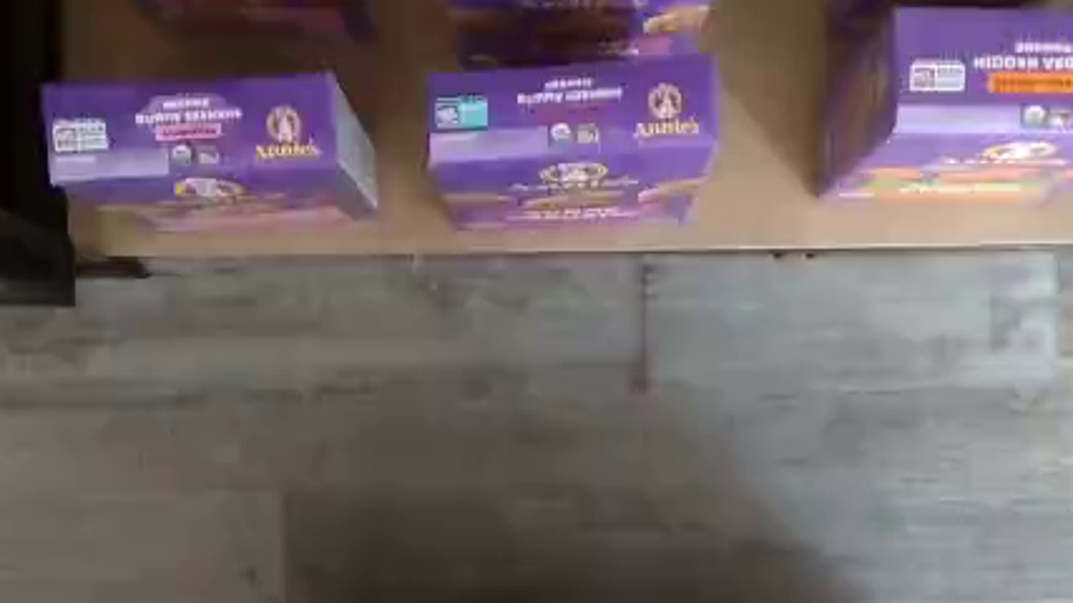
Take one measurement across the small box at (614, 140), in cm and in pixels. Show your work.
Real size ≈ 13.7 cm
Endpoints: (429, 148), (716, 136)
Size in pixels = √((716 − 429)² + (148 − 136)²) = 287 px
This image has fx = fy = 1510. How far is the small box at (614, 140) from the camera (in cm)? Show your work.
Depth = focal length × real size / size in pixels = 1510 × 13.7 / 287 = 72.1 cm
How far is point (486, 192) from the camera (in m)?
0.808
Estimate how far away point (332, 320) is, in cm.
101.7
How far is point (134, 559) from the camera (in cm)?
102.4
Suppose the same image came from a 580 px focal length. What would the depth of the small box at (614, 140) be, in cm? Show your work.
Depth = focal length × real size / size in pixels = 580 × 13.7 / 287 = 27.7 cm
